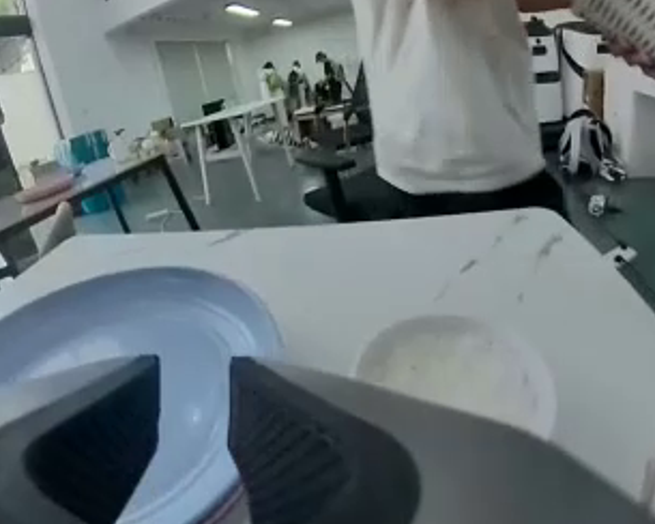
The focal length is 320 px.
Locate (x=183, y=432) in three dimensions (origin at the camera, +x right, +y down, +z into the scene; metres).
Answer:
(-0.080, 0.109, 0.181)

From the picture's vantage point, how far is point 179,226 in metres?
2.37

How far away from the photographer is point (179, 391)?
20.7cm

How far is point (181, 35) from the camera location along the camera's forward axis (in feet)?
15.94

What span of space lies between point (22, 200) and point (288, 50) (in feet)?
21.19

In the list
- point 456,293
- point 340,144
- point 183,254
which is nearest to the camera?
point 456,293

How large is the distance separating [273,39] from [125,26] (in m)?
3.12

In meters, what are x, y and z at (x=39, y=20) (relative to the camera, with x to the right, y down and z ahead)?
(-3.352, -3.039, 2.213)

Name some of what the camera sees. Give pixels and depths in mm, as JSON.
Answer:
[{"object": "small white saucer", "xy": [452, 368], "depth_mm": 192}]

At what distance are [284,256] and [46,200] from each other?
1.01 metres

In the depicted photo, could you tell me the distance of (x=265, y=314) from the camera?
225 millimetres

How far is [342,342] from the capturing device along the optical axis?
253mm

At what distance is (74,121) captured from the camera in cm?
306.6

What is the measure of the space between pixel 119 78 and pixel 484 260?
539.1 cm

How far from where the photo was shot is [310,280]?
32.2cm

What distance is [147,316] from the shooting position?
25.8 centimetres

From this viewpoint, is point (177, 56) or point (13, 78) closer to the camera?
point (13, 78)
